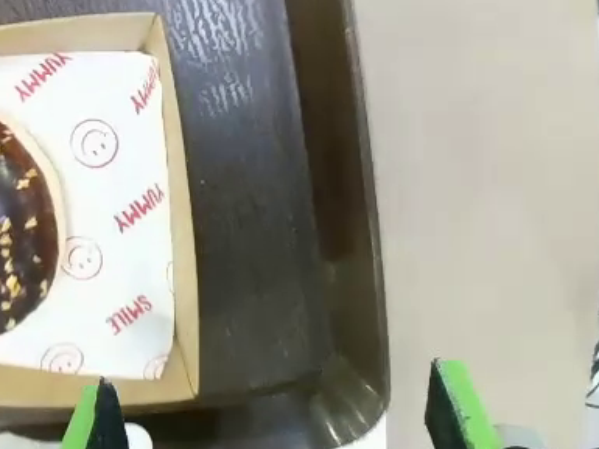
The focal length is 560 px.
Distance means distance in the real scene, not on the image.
The distance separating the point at 587,241 and the point at 495,317 is roughly 118 millimetres.
The point at 456,294 is at a depth of 502 millimetres.
The point at 495,317 lies at roughly 515 millimetres from the camera.
Measured in 3D, the distance from the point at 543,16 to the point at 464,139 is 134 millimetres.
The z-distance from the camera to the point at 543,16 is 440 millimetres.
The distance between the lens and the point at 587,241 is 505 millimetres.
A straight line from the point at 408,334 to the point at 456,294 would be 57 millimetres long.
From where the picture was taken, the point at 408,334 is about 508 millimetres away.
